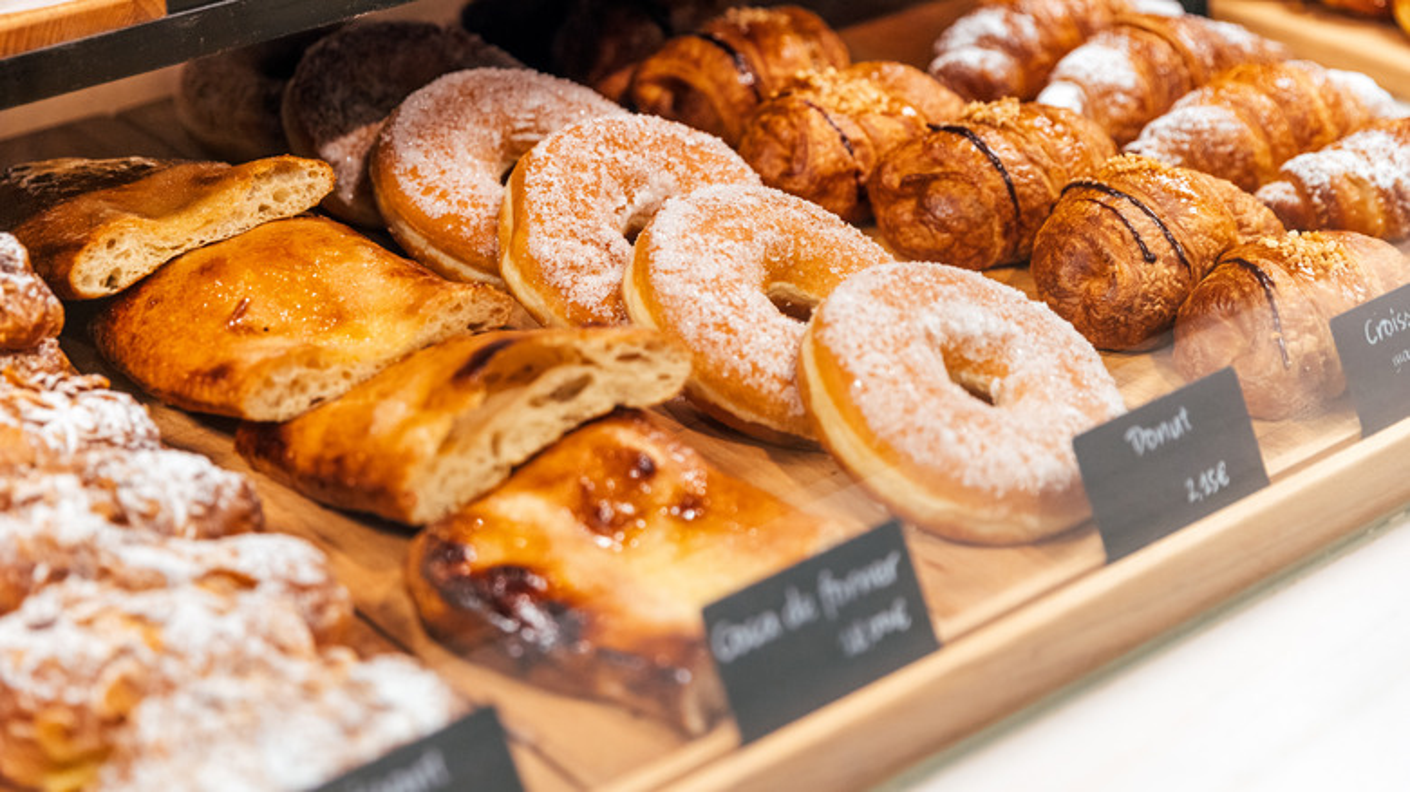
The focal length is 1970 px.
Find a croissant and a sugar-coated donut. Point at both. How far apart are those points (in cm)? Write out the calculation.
Croissant: pixel (1260, 120), depth ≈ 82.3 cm
Sugar-coated donut: pixel (955, 400), depth ≈ 60.9 cm
Offset across the image ≈ 19.3 cm
Depth offset = 82.3 − 60.9 = 21.4 cm
Distance = √(offset across the image² + depth offset²) = √(19.3² + 21.4²) = 28.8 cm
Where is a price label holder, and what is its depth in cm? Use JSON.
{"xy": [819, 630], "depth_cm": 52.8}
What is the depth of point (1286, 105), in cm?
83.5
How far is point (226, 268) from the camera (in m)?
0.67
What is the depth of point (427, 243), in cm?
73.4
